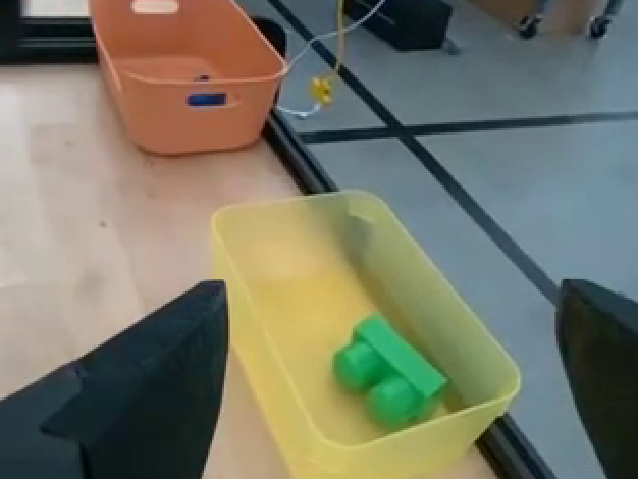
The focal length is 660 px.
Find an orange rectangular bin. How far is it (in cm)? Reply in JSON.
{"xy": [182, 37], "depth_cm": 69.2}
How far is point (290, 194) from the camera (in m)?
0.555
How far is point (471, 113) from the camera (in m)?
2.670
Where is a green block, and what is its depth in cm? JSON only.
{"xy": [386, 371], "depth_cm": 39.4}
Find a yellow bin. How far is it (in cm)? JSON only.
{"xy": [321, 261], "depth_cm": 47.9}
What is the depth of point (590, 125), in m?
2.792
